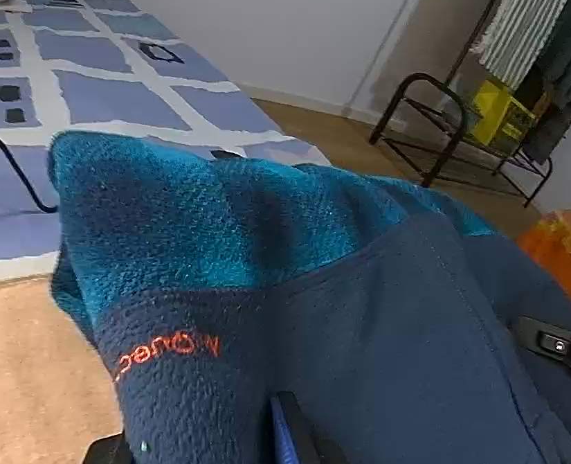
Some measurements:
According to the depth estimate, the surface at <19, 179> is 254 millimetres from the camera.
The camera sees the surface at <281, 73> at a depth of 1670 millimetres.
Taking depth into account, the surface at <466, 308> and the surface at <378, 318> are 47 millimetres apart.
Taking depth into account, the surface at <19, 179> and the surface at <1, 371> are 166 millimetres apart.
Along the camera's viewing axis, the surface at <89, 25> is 607 millimetres out.
